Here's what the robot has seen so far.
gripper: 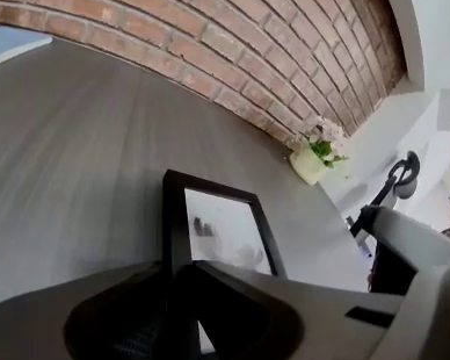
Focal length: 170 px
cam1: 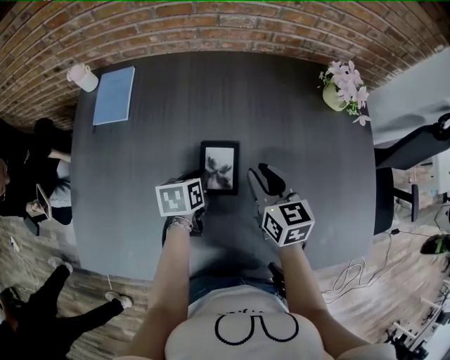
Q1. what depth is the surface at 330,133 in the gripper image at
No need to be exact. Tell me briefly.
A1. Approximately 45 cm.

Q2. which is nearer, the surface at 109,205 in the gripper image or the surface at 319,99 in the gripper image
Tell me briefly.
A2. Pretty sure it's the surface at 109,205 in the gripper image.

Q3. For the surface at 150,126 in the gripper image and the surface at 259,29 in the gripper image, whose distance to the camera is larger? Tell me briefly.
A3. The surface at 259,29 in the gripper image, it's more distant.

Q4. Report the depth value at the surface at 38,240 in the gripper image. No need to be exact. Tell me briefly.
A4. About 6 cm from the camera.

